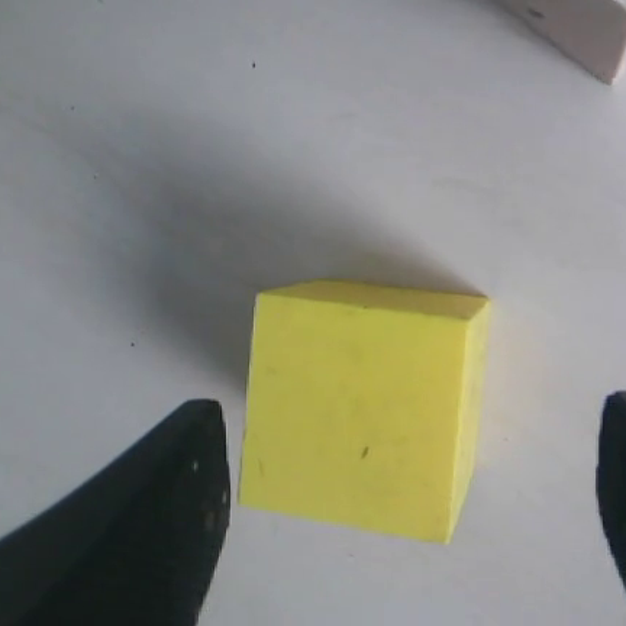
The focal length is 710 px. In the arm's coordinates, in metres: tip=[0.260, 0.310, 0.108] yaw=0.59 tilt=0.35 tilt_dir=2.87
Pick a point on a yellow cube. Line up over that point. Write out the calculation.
Yellow cube: pixel (364, 405)
Where the gripper would land: (465, 356)
Offset right in the picture ≈ -0.027 m
Offset up in the picture ≈ -0.015 m
Picture right, in the arm's axes = (cos(yaw), sin(yaw)) = (cos(0.59), sin(0.59)) = (0.831, 0.556)
Picture up, in the arm's axes = (-sin(yaw), cos(yaw)) = (-0.556, 0.831)
Move = offset right * picture right + offset up * picture up = -0.027 * (0.831, 0.556) + (-0.015) * (-0.556, 0.831) = (-0.014, -0.027) m
Target = tip + move = (0.260, 0.310) + (-0.014, -0.027) = (0.246, 0.283) m
Length of the move = sqrt((-0.014)^2 + (-0.027)^2) = 0.030 m
Lined up already (within 0.02 m)? 0.030 >= 0.02, so no
